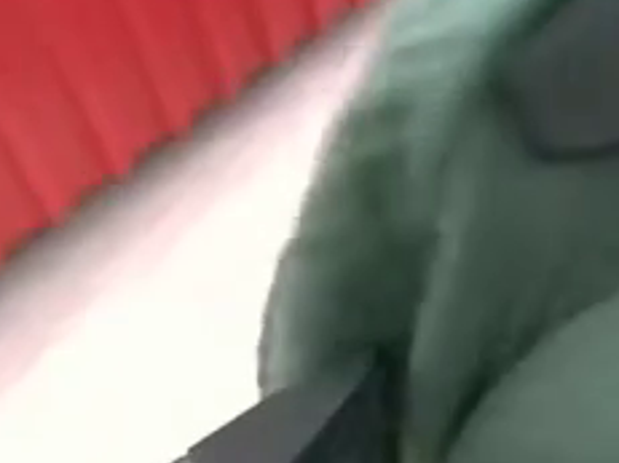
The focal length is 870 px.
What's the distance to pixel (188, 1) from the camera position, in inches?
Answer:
I'd estimate 15.1 in.
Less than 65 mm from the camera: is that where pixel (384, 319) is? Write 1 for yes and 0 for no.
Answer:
0
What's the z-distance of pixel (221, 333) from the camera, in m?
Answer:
About 0.339 m from the camera.
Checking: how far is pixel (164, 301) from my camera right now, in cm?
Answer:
About 35.9 cm.
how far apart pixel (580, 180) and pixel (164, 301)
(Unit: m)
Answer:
Close to 0.277 m.
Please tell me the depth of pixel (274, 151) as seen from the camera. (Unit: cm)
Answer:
The camera is 42.0 cm from pixel (274, 151).
